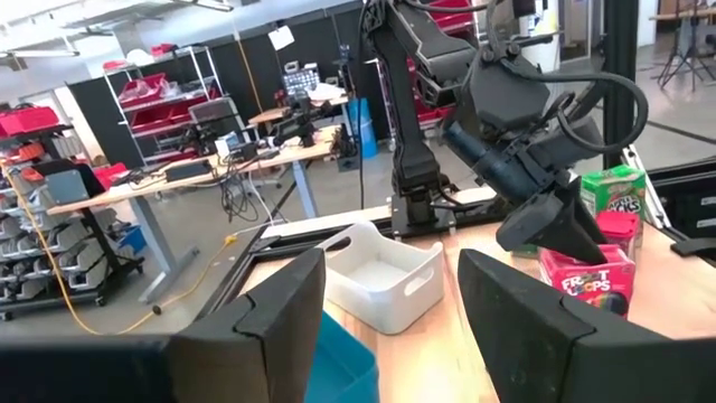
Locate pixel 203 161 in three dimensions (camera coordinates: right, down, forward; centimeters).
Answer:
(-94.1, -25.8, 215.0)

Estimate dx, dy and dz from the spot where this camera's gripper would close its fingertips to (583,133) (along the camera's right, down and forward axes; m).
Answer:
(0.195, -0.085, 0.222)

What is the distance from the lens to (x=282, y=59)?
14.023ft

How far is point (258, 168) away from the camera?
205.9 cm

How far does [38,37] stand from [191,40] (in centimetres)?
175.2

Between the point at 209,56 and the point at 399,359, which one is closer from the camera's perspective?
the point at 399,359

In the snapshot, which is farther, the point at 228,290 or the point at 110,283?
the point at 110,283

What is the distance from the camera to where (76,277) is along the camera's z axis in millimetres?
2510

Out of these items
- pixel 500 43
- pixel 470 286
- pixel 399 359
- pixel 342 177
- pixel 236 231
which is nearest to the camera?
pixel 470 286

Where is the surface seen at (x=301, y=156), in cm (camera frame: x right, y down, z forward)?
(-32.8, -26.9, 199.9)

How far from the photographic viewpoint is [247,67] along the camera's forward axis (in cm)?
430.3

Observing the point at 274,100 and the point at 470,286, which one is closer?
the point at 470,286

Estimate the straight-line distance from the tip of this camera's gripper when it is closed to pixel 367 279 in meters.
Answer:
0.520

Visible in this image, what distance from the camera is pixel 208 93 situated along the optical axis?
4.335 m

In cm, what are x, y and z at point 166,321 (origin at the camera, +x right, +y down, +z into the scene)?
(-120.7, 72.3, 222.7)

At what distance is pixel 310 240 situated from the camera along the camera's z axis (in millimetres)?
807

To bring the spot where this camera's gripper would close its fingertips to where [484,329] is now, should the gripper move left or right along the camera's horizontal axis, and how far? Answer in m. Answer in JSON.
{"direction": "right", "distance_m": 0.020}

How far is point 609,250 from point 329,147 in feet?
5.887

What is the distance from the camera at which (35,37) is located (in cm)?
427.3

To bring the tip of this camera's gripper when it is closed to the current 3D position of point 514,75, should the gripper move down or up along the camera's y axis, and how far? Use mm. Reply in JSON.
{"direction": "up", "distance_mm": 130}

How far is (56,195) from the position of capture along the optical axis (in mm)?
2223

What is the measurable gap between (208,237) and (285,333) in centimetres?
354.8

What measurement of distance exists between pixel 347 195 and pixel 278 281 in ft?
11.086

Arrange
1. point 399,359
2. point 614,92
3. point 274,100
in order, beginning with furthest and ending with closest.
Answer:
point 274,100 > point 614,92 > point 399,359

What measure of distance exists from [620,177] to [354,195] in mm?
2951

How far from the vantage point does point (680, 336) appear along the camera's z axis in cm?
39.1

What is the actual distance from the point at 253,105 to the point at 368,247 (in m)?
4.204
